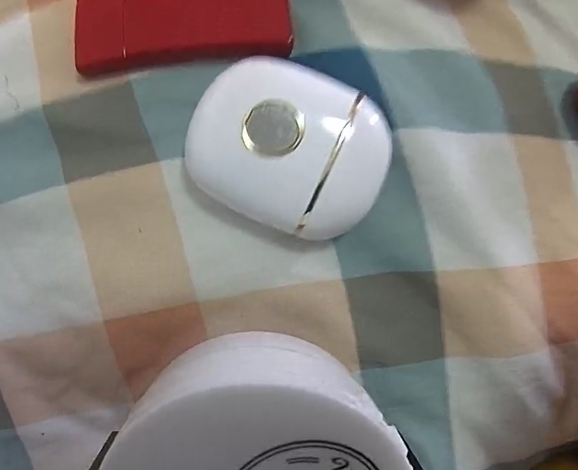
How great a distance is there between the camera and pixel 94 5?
119 millimetres

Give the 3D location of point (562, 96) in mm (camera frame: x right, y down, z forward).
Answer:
(106, -60, 142)

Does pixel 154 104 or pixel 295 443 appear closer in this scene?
pixel 295 443

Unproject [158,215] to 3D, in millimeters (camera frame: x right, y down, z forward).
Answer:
(-39, -7, 128)

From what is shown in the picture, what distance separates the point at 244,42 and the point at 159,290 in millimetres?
79

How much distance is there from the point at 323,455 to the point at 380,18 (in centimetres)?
13.1

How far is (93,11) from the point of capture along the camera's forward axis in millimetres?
119

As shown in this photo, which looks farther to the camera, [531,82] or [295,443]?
[531,82]

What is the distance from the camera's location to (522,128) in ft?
0.46

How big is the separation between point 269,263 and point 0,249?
90mm

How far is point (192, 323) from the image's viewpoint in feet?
0.42

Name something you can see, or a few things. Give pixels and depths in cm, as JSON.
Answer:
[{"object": "white rounded case", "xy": [290, 157], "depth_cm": 12.0}, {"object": "checked tablecloth", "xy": [498, 282], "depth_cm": 13.2}, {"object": "red flat rectangular box", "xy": [183, 18], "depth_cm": 12.0}]

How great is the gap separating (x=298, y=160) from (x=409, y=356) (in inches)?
2.81

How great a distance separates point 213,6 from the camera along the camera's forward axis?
0.12 meters

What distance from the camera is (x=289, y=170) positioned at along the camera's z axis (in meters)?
0.12

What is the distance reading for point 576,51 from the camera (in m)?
0.14

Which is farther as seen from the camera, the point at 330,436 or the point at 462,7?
the point at 462,7

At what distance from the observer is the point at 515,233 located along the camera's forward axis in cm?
13.6
